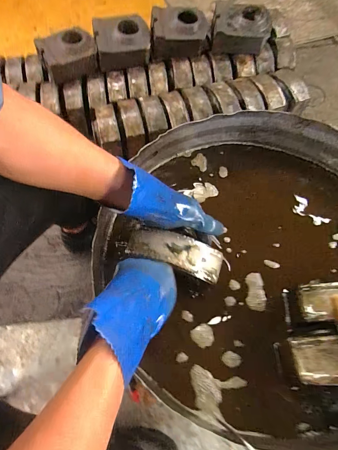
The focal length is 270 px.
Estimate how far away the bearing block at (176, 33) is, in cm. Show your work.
Opposite edges: (151, 30), (208, 30)
Real size ≈ 20.0 cm
Size in the image = 208 − 151 = 57 px
Depth = focal length × real size ÷ size in the image = 270 × 20.0 ÷ 57 = 94.7 cm
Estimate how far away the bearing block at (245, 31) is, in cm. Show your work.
Opposite edges: (211, 28), (272, 28)
Real size ≈ 20.8 cm
Size in the image = 272 − 211 = 61 px
Depth = focal length × real size ÷ size in the image = 270 × 20.8 ÷ 61 = 92.1 cm
